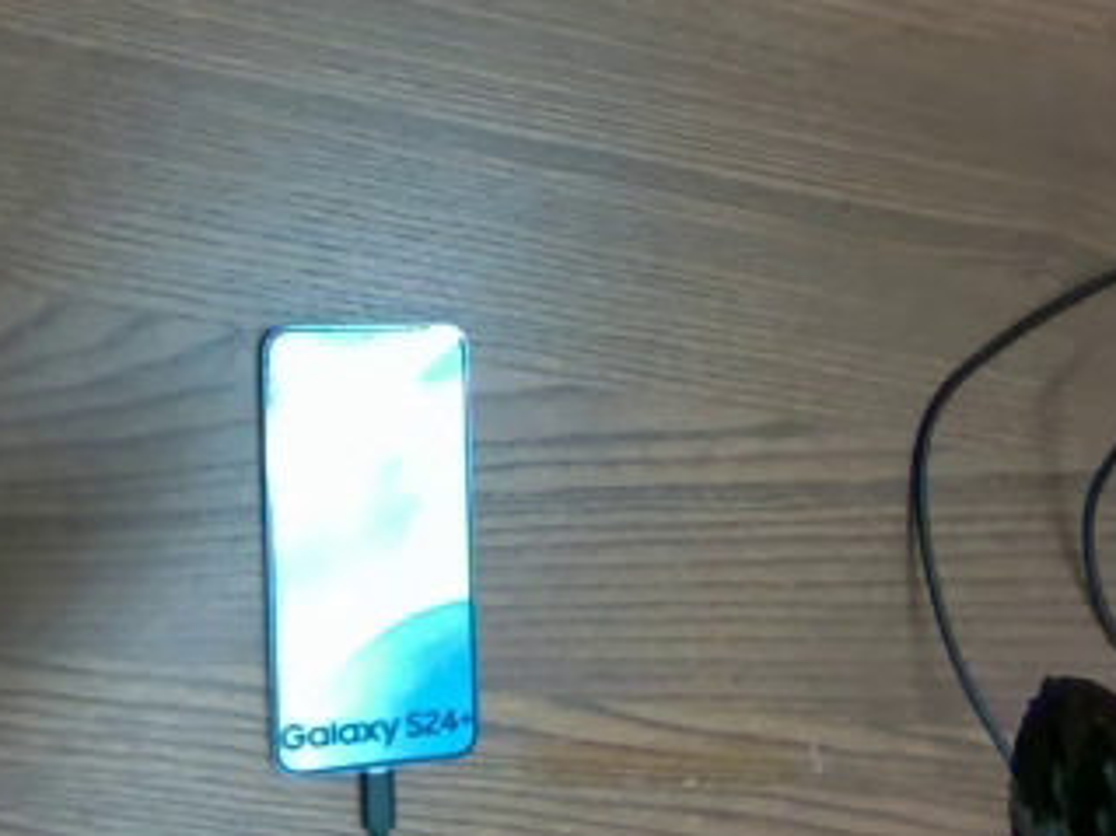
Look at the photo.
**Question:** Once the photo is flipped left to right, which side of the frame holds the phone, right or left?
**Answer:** right

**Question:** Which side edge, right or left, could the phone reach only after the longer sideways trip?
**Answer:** right

